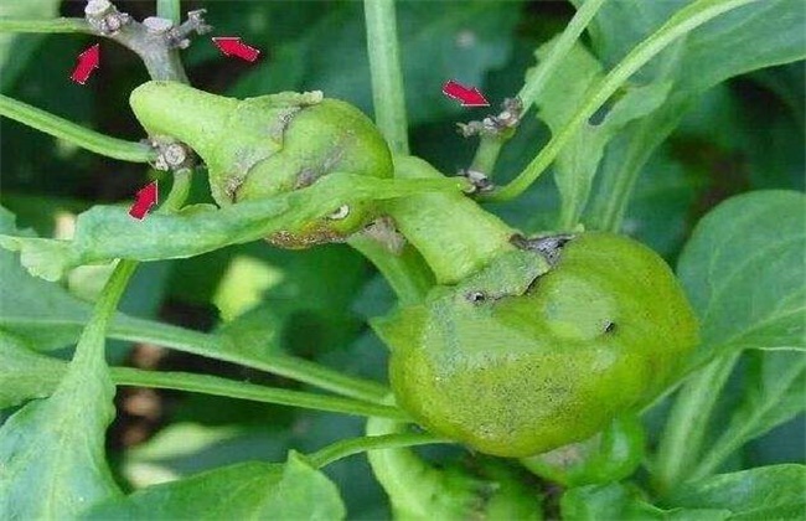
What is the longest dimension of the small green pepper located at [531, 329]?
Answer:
Best guess, 44 millimeters.
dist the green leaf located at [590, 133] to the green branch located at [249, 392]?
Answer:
Just about 70 millimeters.
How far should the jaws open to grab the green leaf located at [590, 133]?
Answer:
Somewhere near 18 millimeters.
